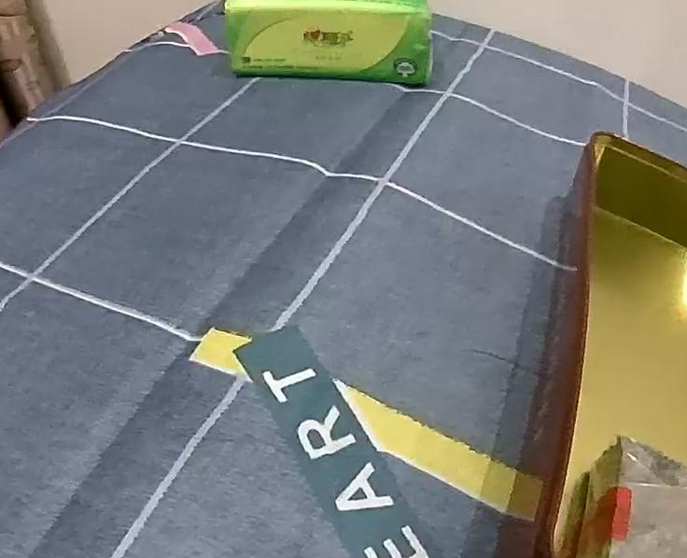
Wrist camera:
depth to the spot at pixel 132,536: 16 cm
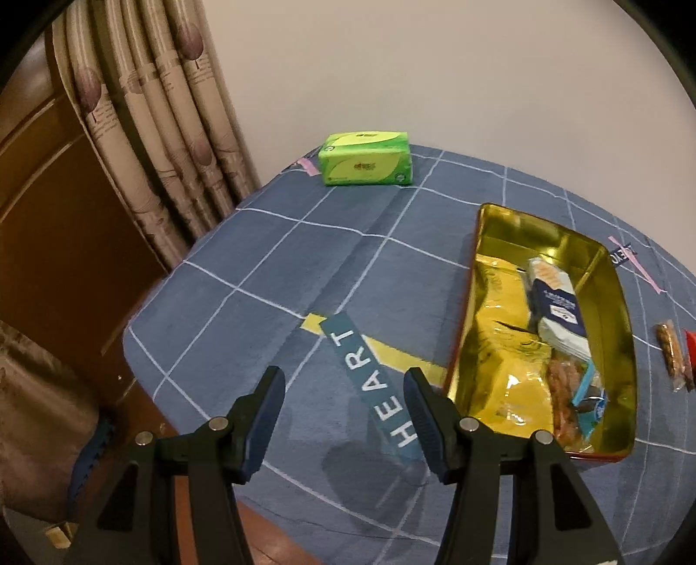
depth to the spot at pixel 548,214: 30 cm
